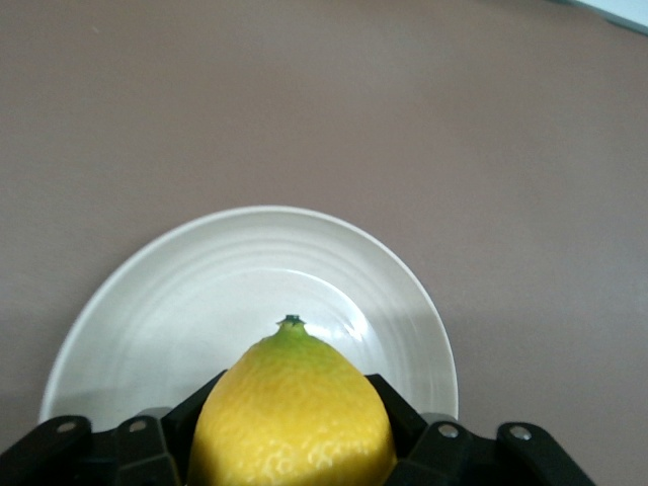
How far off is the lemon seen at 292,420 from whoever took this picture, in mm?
102mm

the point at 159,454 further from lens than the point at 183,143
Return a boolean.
false

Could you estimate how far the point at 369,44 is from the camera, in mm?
267mm

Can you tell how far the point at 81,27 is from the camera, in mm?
207mm

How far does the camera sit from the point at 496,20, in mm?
313mm

